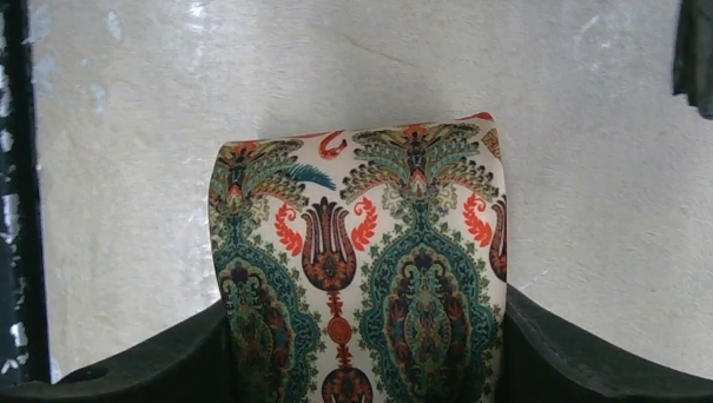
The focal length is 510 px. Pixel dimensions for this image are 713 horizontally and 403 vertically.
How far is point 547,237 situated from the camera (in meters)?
0.150

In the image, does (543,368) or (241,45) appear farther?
(241,45)

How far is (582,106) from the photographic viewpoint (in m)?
0.146

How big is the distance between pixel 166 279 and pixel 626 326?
5.56 inches

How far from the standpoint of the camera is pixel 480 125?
0.113m

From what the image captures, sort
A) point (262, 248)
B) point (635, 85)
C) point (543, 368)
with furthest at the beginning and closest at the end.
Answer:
point (635, 85), point (262, 248), point (543, 368)

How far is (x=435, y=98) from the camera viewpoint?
147 millimetres

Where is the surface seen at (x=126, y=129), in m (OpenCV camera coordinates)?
(-0.066, -0.021, 0.151)

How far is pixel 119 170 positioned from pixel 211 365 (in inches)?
3.45

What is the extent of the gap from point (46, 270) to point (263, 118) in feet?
0.263

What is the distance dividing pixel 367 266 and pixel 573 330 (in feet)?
0.136

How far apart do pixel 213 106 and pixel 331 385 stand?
87 mm

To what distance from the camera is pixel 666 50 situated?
14.4 cm

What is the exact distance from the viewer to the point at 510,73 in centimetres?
14.6

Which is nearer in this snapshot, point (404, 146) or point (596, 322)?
point (404, 146)

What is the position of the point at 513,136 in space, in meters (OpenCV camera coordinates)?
(0.046, -0.019, 0.148)

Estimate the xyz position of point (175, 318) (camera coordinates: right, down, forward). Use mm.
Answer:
(-55, 36, 156)

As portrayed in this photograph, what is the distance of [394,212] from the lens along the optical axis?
0.105 m

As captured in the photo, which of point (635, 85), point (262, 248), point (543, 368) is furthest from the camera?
point (635, 85)

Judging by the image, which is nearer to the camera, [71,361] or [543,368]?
[543,368]

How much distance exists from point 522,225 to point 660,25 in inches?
2.71

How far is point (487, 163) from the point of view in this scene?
0.349 feet

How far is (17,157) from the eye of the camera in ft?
0.497
